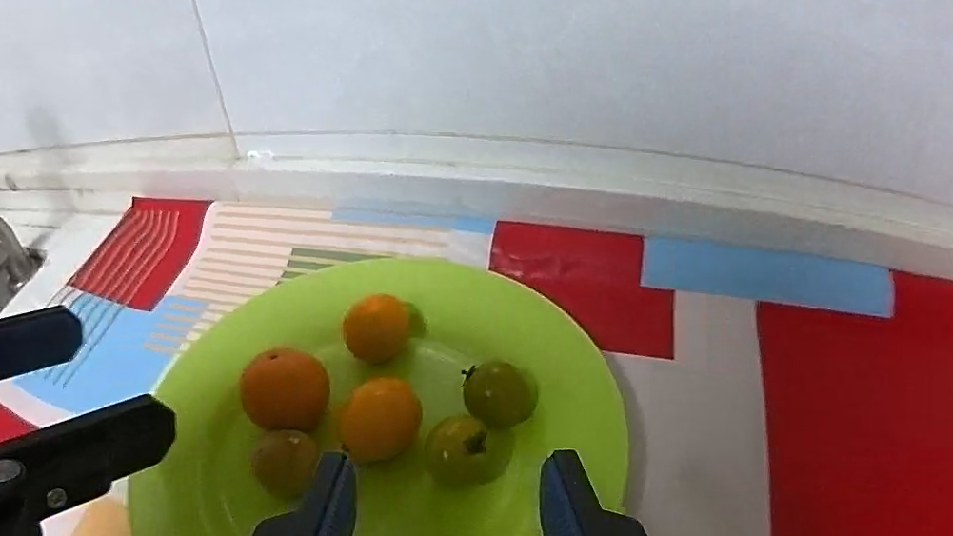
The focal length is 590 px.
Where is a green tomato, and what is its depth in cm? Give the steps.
Pixel: (499, 395)
Endpoints: (463, 394), (536, 394)
Apparent size = 536 − 463 = 73 px
Actual size ≈ 3.1 cm
Distance = focal length × actual size ÷ apparent size = 590 × 3.1 ÷ 73 = 25.1 cm
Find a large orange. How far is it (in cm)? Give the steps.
Pixel: (378, 327)
Endpoints: (376, 294), (376, 363)
Apparent size = 363 − 294 = 69 px
Actual size ≈ 3.3 cm
Distance = focal length × actual size ÷ apparent size = 590 × 3.3 ÷ 69 = 28.2 cm
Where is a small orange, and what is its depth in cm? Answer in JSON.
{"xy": [283, 387], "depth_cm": 24.2}
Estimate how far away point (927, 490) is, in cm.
19.7
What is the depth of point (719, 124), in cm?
27.8
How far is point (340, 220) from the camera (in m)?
0.362
